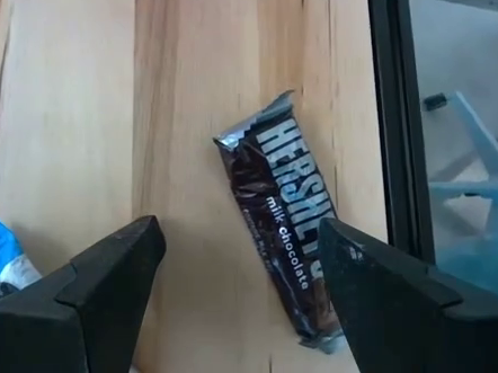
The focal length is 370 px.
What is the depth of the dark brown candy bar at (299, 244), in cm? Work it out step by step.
True size ≈ 7.9 cm
Endpoints: (252, 116), (337, 347)
Apparent size = √((337 - 252)² + (347 - 116)²) = 246 px
Depth = focal length · true size / apparent size = 370 · 7.9 / 246 = 11.9 cm
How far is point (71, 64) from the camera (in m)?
0.11
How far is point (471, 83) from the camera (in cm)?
120.2
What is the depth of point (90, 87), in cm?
11.4
